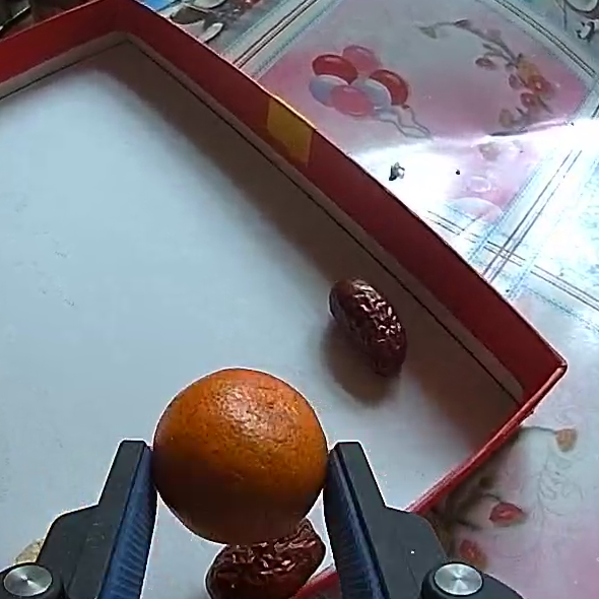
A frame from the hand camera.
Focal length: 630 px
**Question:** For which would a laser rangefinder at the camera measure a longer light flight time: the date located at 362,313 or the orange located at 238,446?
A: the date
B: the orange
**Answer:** A

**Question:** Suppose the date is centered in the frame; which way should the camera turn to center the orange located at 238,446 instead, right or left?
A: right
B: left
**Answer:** B

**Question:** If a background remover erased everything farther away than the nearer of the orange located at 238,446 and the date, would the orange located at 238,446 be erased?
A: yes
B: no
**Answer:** B

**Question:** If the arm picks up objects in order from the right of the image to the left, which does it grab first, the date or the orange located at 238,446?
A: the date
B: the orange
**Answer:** A

